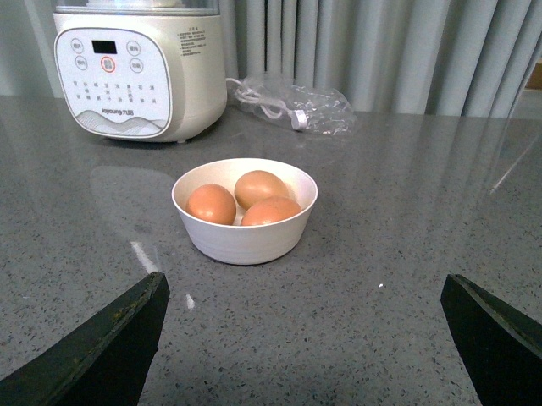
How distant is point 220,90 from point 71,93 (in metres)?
0.206

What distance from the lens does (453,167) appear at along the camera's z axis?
0.446 metres

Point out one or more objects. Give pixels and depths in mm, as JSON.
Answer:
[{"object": "white bowl", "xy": [240, 245], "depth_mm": 246}]

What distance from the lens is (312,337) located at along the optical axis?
21.1 cm

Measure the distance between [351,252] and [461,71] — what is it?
21.33 inches

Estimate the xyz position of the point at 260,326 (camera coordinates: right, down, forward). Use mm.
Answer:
(-7, 78, 218)

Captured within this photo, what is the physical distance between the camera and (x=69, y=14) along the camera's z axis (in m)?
0.395

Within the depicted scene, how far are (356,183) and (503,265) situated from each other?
172 mm

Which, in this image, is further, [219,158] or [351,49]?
[351,49]

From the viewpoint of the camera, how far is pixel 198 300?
23.6cm

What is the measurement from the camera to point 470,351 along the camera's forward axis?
0.087 meters

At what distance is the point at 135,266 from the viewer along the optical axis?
0.266 metres

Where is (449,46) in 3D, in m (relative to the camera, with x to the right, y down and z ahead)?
(0.333, -0.303, 0.626)

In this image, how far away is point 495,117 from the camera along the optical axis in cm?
66.8

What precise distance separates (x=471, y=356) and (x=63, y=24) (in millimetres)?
502

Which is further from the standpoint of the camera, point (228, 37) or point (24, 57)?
point (24, 57)

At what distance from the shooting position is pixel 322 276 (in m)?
0.260

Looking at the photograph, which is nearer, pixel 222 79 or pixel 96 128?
pixel 96 128
